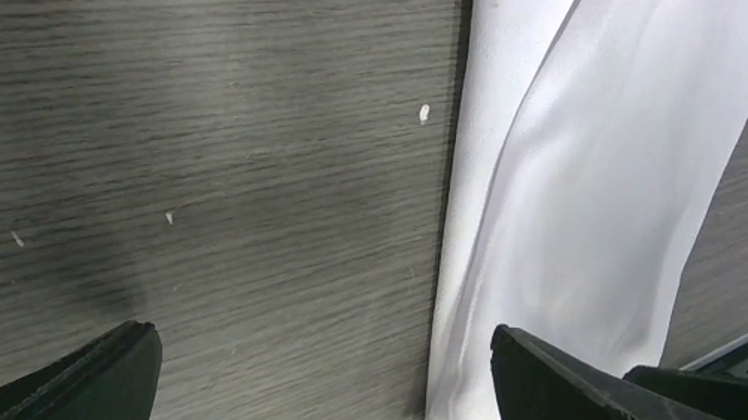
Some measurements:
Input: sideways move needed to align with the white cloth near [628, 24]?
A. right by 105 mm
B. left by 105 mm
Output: A
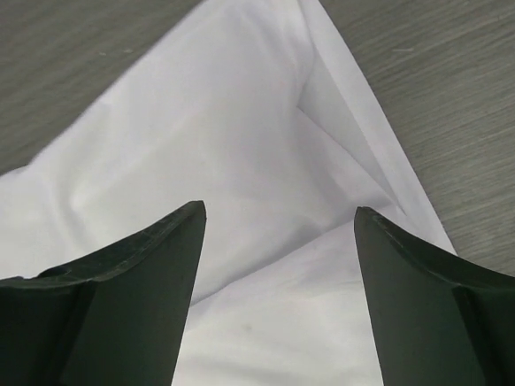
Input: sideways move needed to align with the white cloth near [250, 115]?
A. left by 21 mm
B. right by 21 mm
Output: A
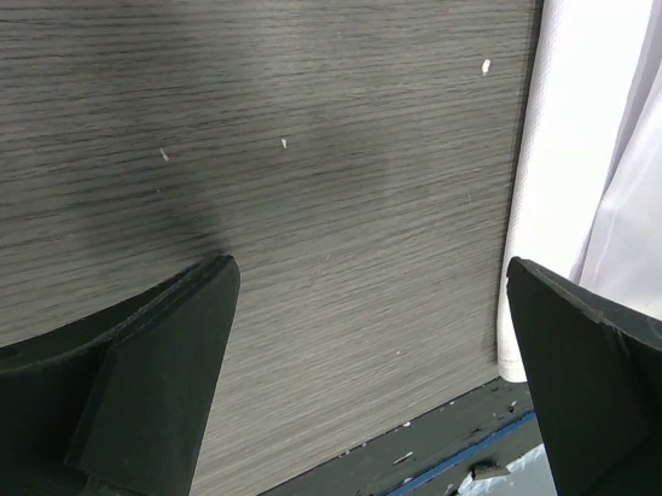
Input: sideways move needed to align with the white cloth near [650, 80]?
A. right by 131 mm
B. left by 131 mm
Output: A
